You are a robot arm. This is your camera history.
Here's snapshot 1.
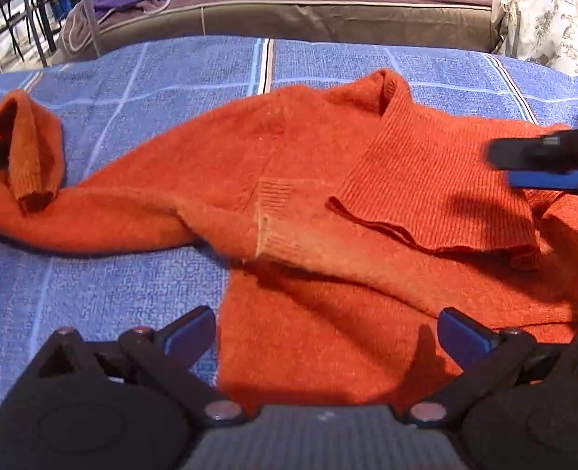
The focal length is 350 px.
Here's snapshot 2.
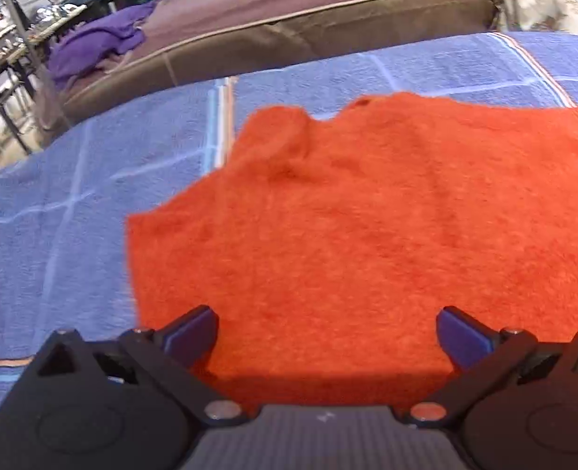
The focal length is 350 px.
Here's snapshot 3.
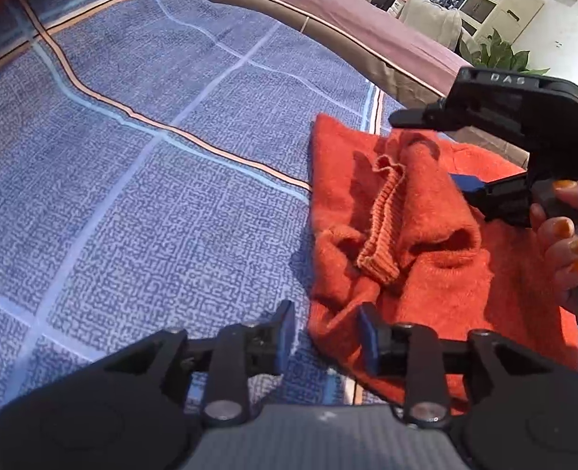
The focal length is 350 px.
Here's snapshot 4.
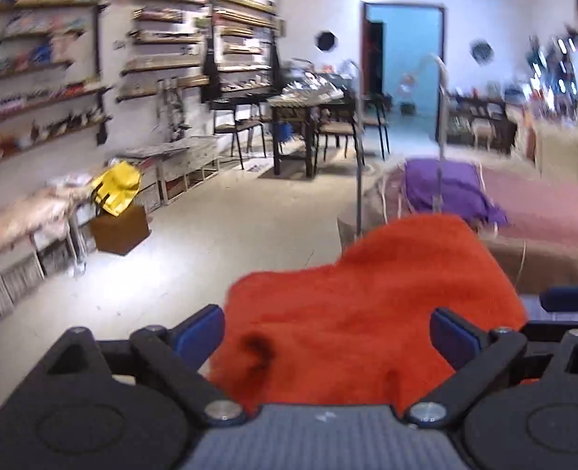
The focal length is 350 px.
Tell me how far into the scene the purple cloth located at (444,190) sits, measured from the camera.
90.5 centimeters, roughly.
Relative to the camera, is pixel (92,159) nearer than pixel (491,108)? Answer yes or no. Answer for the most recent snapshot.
Yes
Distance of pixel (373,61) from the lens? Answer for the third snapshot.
Around 64.4 centimeters.
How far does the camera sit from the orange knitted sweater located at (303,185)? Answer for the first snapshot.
22.5 centimeters or so.
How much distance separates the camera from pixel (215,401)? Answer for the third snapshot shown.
Looks like 6.6 centimeters.
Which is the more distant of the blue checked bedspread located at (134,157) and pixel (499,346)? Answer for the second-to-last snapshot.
That would be the blue checked bedspread located at (134,157).
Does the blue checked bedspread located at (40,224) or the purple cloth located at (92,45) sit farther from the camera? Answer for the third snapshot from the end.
I think the purple cloth.
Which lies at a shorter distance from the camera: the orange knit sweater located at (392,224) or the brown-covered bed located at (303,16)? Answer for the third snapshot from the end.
The orange knit sweater, it seems.
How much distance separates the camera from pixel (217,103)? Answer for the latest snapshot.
Looks like 337.4 centimeters.
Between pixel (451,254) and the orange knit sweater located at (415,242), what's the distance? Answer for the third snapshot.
About 2.3 centimeters, straight-line.
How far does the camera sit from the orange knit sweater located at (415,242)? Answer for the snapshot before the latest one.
17.1 centimeters, roughly.
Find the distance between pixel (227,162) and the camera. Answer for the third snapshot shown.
The depth is 20.2 centimeters.
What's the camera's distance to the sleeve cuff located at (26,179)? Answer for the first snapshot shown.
Looks like 21.1 centimeters.
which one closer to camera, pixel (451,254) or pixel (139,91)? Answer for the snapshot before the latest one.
The nearer one is pixel (451,254).
